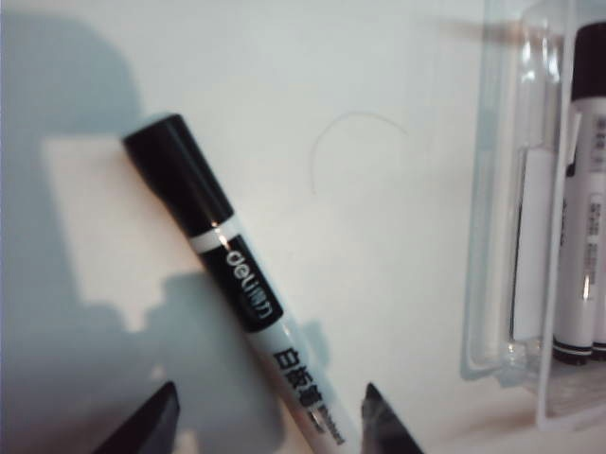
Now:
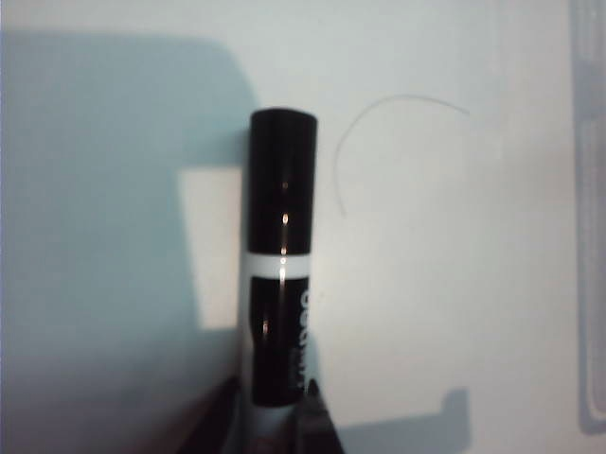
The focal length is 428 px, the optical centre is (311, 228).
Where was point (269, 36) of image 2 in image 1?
[244, 75]
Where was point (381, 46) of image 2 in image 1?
[318, 94]
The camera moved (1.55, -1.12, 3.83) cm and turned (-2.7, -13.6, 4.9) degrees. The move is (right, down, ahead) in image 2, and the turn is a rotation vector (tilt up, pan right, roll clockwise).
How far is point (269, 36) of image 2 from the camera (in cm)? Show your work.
In image 1: (244, 75)
Lens distortion: small
With the camera's turn undone = (244, 75) rotated by (2.7, 13.6, -4.9) degrees = (332, 56)
Parallax in x = 332 − 269 = 63 px
Pixels from centre = 332 − 311 = 21 px
Depth = (focal length × move right − pixels from centre × move ahead) ÷ parallax = (428 × 1.55 − 21 × 3.83) ÷ 63 = (663.4 − 80.43) ÷ 63 = 582.97 ÷ 63 = 9.3 cm
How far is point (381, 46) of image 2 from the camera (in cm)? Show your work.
In image 1: (318, 94)
Lens distortion: small
With the camera's turn undone = (318, 94) rotated by (2.7, 13.6, -4.9) degrees = (410, 62)
Parallax in x = 410 − 381 = 29 px
Pixels from centre = 410 − 311 = 99 px
Depth = (focal length × move right − pixels from centre × move ahead) ÷ parallax = (428 × 1.55 − 99 × 3.83) ÷ 29 = (663.4 − 379.17) ÷ 29 = 284.23 ÷ 29 = 9.8 cm
